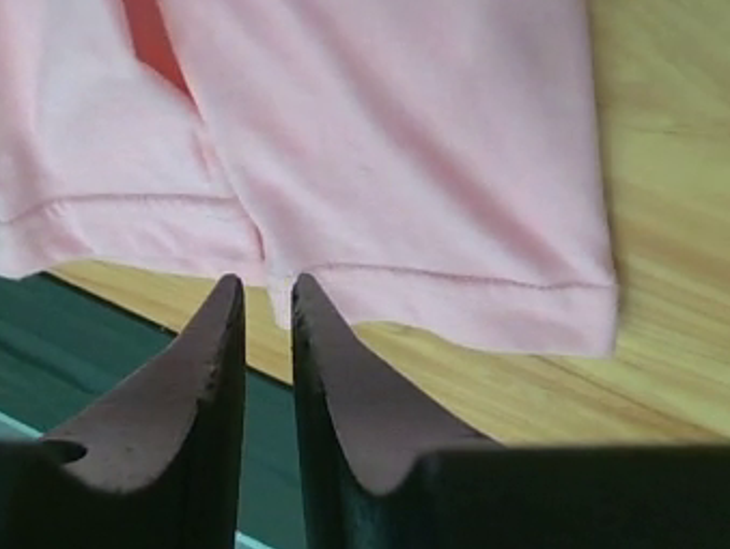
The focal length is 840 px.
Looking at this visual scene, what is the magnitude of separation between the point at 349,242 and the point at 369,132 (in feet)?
0.132

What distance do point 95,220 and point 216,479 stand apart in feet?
0.689

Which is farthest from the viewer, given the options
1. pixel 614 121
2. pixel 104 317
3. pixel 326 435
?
pixel 104 317

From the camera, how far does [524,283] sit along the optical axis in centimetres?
23.2

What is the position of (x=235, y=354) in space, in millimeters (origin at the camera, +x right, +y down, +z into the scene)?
(-17, 10, 107)

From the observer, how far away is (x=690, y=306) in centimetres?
22.7

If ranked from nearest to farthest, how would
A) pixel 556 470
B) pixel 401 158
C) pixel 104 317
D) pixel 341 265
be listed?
1. pixel 556 470
2. pixel 401 158
3. pixel 341 265
4. pixel 104 317

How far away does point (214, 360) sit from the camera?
0.335 ft

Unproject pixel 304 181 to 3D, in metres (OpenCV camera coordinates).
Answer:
(-0.017, -0.026, 0.235)

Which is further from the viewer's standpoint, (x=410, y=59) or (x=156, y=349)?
(x=156, y=349)

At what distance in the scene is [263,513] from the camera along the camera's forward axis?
1.236 feet

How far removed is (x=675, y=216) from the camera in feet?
0.686

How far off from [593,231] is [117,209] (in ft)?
0.476

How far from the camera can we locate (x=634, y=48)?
18.2cm

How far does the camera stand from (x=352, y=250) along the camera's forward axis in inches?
9.83

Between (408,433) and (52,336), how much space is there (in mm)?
291

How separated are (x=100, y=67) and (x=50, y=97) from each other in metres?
0.024

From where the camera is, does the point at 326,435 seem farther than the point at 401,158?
No

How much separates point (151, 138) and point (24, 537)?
0.718 feet

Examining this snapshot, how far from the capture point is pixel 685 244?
21.4 centimetres

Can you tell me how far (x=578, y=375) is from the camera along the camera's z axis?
26.0cm

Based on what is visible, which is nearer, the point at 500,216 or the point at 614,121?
the point at 614,121

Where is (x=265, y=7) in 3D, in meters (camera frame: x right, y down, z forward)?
(-0.025, -0.067, 0.202)
